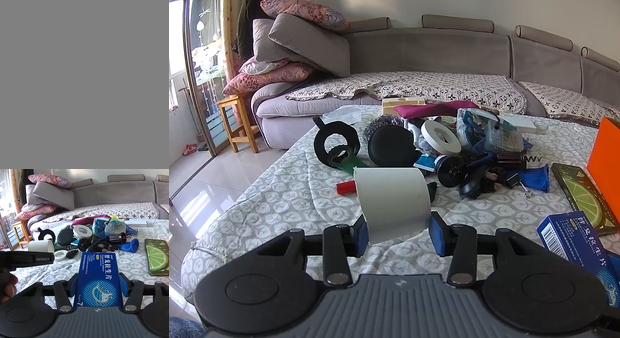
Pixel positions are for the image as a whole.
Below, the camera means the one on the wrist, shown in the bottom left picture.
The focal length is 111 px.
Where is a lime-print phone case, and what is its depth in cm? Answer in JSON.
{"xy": [160, 257], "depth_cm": 19.7}
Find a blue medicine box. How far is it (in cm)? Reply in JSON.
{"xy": [98, 279], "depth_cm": 10.1}
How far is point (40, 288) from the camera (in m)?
0.073
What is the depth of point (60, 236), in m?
0.310
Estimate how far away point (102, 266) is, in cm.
11.4
